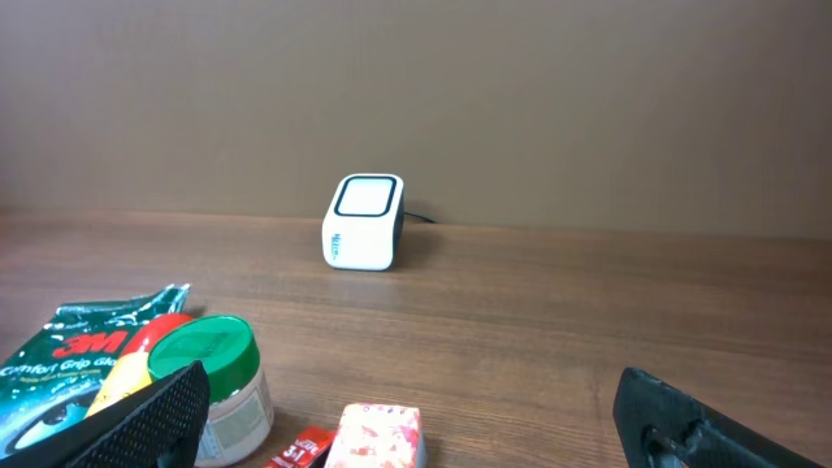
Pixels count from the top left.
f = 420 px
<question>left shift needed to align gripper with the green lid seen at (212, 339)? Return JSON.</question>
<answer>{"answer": true}</answer>
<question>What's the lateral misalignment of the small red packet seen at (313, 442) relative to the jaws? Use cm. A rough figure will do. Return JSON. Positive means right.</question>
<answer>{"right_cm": -7}</answer>
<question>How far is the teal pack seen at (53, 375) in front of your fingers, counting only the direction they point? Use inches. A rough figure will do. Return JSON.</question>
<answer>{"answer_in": 8}</answer>
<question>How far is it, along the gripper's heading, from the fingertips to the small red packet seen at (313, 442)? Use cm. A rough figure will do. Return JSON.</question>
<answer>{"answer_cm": 13}</answer>
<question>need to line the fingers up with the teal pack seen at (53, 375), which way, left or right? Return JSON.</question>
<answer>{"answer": "left"}</answer>
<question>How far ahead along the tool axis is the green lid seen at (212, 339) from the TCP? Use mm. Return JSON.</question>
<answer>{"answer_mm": 152}</answer>
